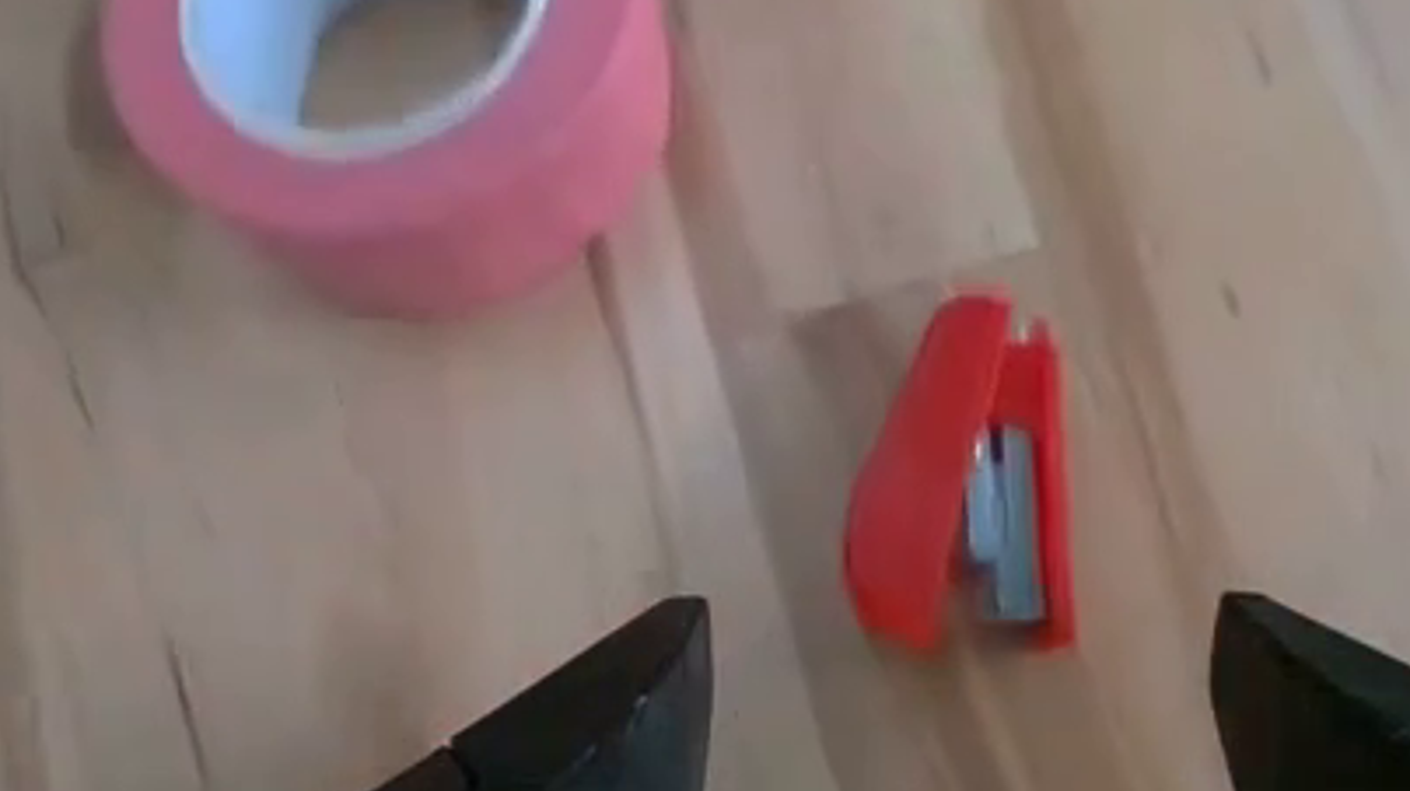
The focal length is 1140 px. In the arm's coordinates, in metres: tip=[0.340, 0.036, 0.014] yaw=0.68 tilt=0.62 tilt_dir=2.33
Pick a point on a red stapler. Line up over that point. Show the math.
Red stapler: pixel (963, 481)
Going straight down, the gripper lands at: (969, 658)
Error right in the picture: about -0.001 m
Error up in the picture: about 0.019 m
Picture right, in the arm's axes = (cos(yaw), sin(yaw)) = (cos(0.68), sin(0.68)) = (0.778, 0.629)
Picture up, in the arm's axes = (-sin(yaw), cos(yaw)) = (-0.629, 0.778)
Move = error right * picture right + error up * picture up = -0.001 * (0.778, 0.629) + 0.019 * (-0.629, 0.778) = (-0.013, 0.014) m
New position = tip + move = (0.340, 0.036) + (-0.013, 0.014) = (0.327, 0.050) m
Distance to move = sqrt((-0.013)^2 + 0.014^2) = 0.019 m
Lined up to begin with (within 0.02 m)? 0.019 < 0.02, so yes
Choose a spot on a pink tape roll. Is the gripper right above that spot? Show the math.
Pink tape roll: pixel (425, 211)
Going straight down, the gripper lands at: (969, 658)
Error right in the picture: about -0.061 m
Error up in the picture: about 0.047 m
Picture right, in the arm's axes = (cos(yaw), sin(yaw)) = (cos(0.68), sin(0.68)) = (0.778, 0.629)
Picture up, in the arm's axes = (-sin(yaw), cos(yaw)) = (-0.629, 0.778)
Move = error right * picture right + error up * picture up = -0.061 * (0.778, 0.629) + 0.047 * (-0.629, 0.778) = (-0.077, -0.002) m
New position = tip + move = (0.340, 0.036) + (-0.077, -0.002) = (0.263, 0.034) m
Distance to move = sqrt((-0.077)^2 + (-0.002)^2) = 0.077 m
Lined up (within 0.02 m)? 0.077 >= 0.02, so no
